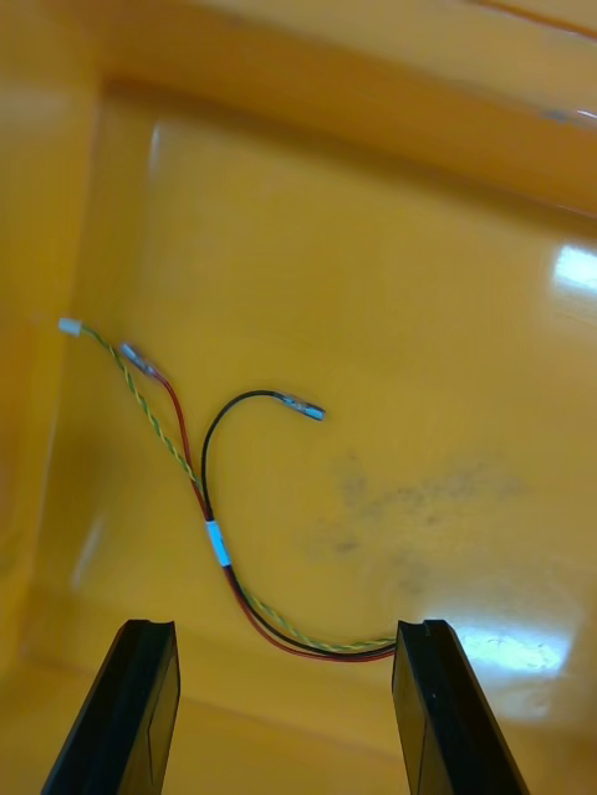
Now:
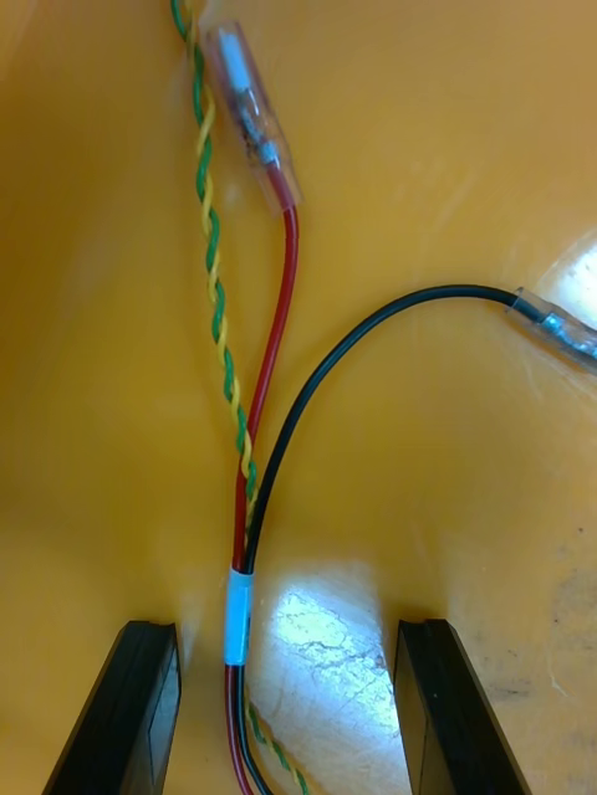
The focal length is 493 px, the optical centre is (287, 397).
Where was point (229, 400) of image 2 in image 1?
[174, 455]
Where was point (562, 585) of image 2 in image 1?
[343, 487]
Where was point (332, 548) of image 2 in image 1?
[239, 501]
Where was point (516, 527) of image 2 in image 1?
[308, 468]
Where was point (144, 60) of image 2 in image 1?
[102, 355]
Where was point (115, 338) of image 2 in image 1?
[126, 447]
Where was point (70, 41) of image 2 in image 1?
[78, 359]
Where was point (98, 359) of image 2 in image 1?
[124, 456]
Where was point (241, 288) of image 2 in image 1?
[162, 415]
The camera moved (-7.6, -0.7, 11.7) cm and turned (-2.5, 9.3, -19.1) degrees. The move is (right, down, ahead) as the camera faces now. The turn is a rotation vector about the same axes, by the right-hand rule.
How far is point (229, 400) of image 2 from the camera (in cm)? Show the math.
In image 1: (174, 455)
Lens distortion: small
Corrected for the turn = (174, 455) rotated by (2.5, -9.3, 19.1) degrees = (77, 380)
Shift in x = 77 - 229 = -152 px
Pixels from centre = 77 - 287 = -210 px
Depth = (focal length * move right - pixels from centre * move ahead) / shift = (493 * (-7.6) - (-210) * 11.7) / (-152) = (-3746.8 - (-2457)) / (-152) = -1289.8 / (-152) = 8.5 cm
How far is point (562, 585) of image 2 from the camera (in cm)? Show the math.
In image 1: (343, 487)
Lens distortion: small
Corrected for the turn = (343, 487) rotated by (2.5, -9.3, 19.1) degrees = (235, 465)
Shift in x = 235 - 562 = -327 px
Pixels from centre = 235 - 287 = -52 px
Depth = (focal length * move right - pixels from centre * move ahead) / shift = (493 * (-7.6) - (-52) * 11.7) / (-327) = (-3746.8 - (-608.4)) / (-327) = -3138.4 / (-327) = 9.6 cm
